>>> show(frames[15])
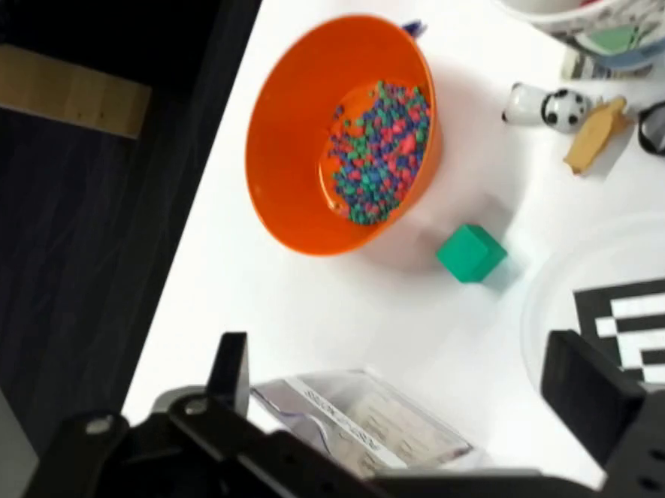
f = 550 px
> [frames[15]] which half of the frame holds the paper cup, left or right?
Right
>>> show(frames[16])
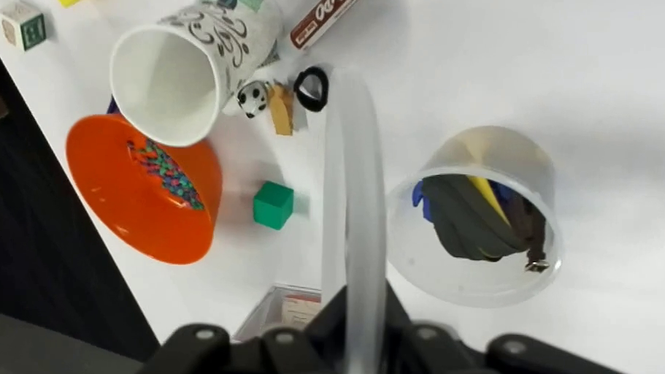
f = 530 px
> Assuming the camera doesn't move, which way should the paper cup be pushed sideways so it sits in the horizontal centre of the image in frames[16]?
Right
